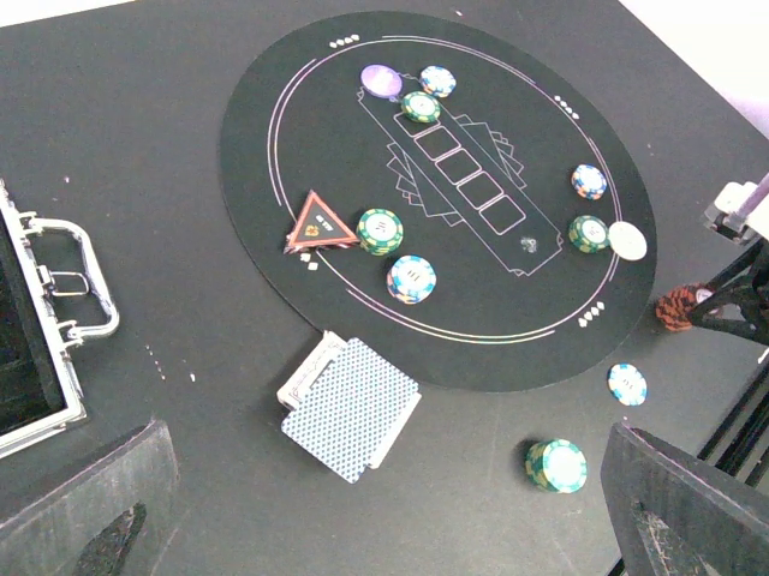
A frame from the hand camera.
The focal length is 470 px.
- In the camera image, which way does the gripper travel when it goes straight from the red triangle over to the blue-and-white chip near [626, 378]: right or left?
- right
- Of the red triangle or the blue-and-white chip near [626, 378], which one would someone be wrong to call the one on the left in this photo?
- the blue-and-white chip
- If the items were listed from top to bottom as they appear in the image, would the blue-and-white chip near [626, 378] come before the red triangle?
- no
